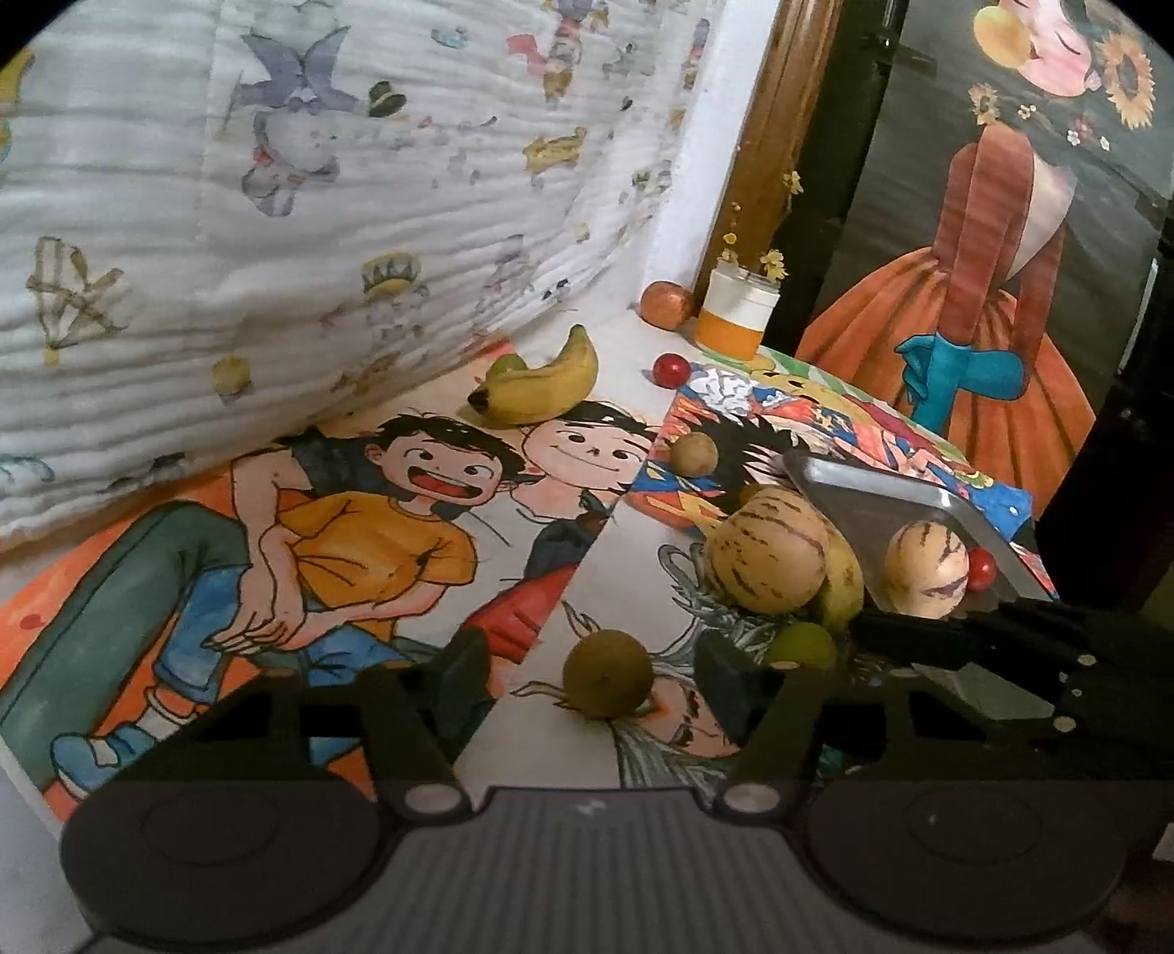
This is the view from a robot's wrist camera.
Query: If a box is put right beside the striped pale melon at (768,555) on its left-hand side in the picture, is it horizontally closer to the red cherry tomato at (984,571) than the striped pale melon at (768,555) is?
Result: no
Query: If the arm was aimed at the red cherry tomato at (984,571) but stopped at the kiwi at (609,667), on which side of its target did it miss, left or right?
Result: left
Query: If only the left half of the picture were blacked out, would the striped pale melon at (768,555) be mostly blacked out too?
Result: no
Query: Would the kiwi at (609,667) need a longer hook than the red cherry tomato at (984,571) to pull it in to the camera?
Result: no
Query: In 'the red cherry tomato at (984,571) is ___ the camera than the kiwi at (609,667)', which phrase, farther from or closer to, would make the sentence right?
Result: farther from
